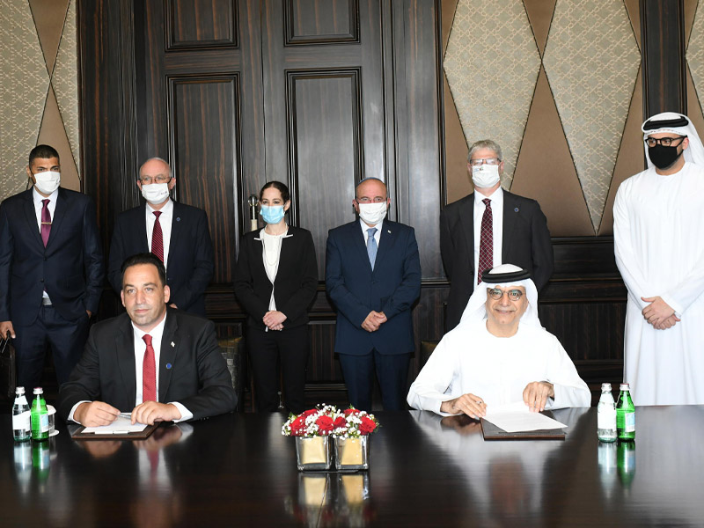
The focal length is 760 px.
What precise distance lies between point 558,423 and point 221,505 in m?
1.19

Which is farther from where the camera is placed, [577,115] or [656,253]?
[577,115]

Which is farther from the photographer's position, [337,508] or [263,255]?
[263,255]

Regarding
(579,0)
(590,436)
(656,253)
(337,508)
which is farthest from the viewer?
(579,0)

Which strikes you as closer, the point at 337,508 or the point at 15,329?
the point at 337,508

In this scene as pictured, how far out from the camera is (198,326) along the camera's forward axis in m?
3.07

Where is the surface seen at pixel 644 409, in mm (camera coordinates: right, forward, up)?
(1045, 2707, -520)

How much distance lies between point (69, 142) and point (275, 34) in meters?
1.75

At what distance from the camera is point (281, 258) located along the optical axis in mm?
4617

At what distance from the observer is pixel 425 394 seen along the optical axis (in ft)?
9.25

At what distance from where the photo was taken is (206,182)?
225 inches

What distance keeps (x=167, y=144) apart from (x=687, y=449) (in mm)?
4451

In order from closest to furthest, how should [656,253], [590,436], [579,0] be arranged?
[590,436] → [656,253] → [579,0]

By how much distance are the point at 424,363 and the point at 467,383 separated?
196 mm

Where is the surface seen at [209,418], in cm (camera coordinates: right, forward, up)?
(-51, 270, -55)

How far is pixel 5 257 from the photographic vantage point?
4.64 m

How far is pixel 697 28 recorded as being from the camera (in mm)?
5426

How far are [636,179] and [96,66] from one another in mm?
3893

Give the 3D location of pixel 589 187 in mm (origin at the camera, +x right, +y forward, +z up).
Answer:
(1748, 5590, 568)

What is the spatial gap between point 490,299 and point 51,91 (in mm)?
4118

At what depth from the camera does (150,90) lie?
18.7 feet

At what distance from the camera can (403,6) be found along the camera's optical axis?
5.54 meters

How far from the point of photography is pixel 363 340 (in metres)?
4.49
